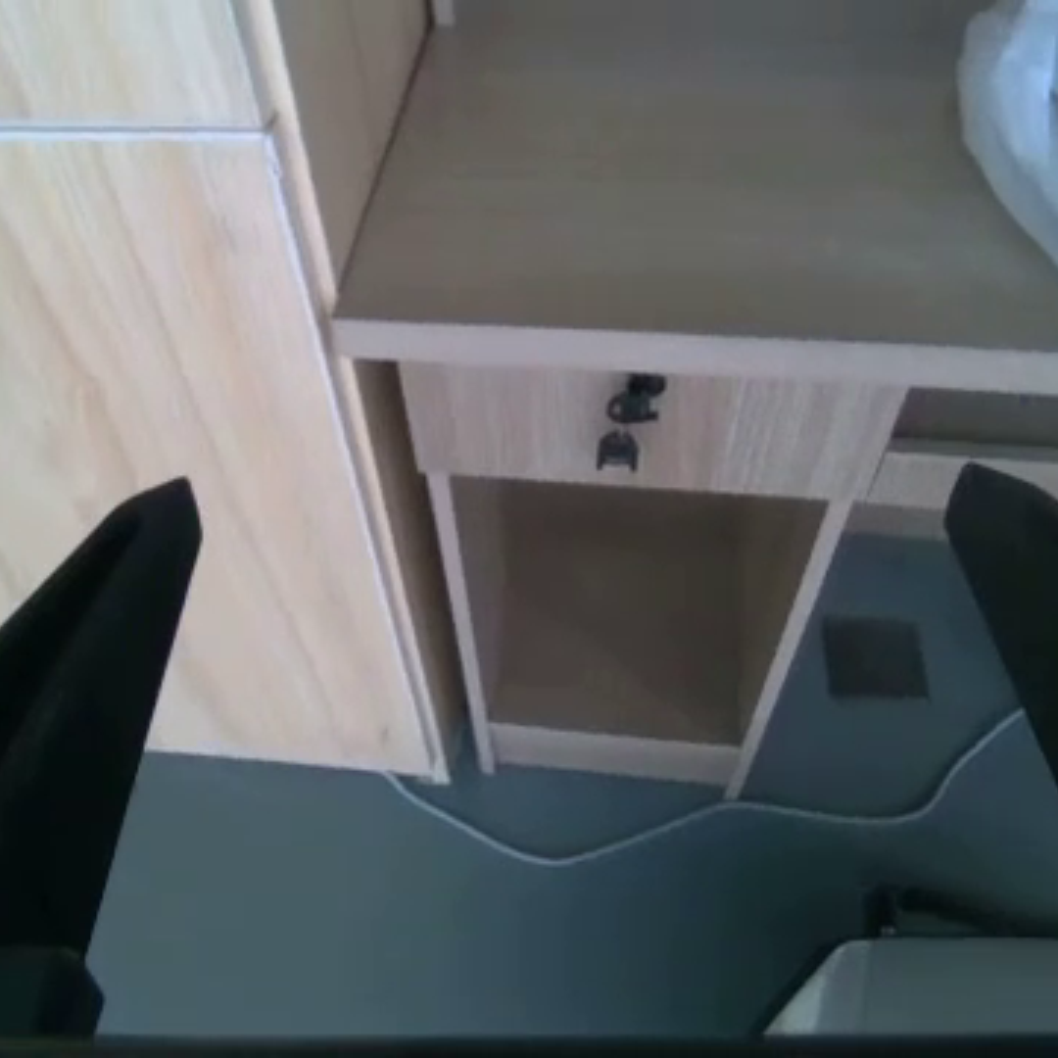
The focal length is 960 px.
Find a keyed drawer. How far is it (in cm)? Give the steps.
Position in the image: (724, 436)
Edge pixels: (410, 419), (882, 443)
Span in the image = sqrt((882 - 410)^2 + (443 - 419)^2) = 473 px
True span ≈ 28.0 cm
Distance from the camera = focal length * true span / span in the image = 960 * 28.0 / 473 = 56.8 cm
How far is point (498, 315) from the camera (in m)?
0.51
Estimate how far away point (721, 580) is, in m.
1.06
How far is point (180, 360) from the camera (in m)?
0.55
